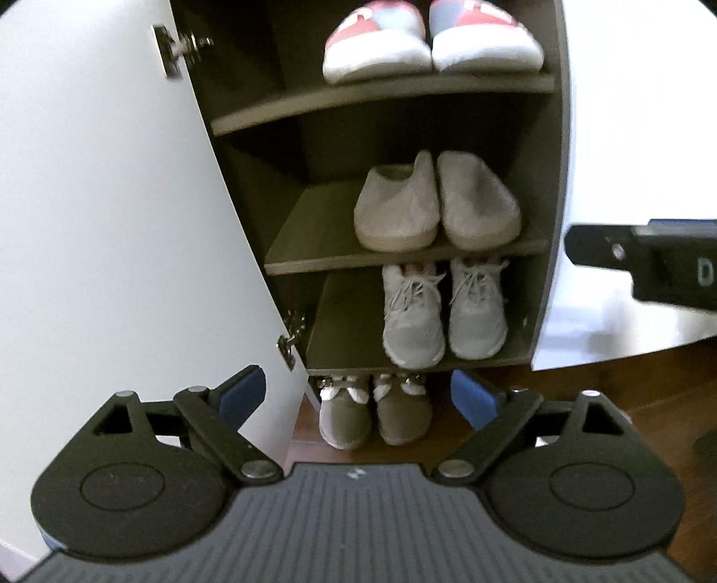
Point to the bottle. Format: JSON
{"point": null}
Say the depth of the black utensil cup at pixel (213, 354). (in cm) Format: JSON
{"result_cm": null}
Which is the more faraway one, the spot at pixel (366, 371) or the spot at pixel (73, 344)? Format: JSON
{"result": "spot at pixel (366, 371)"}
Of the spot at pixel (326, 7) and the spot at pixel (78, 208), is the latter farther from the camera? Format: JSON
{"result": false}
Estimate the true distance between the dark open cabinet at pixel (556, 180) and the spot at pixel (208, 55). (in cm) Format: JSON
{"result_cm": 41.4}
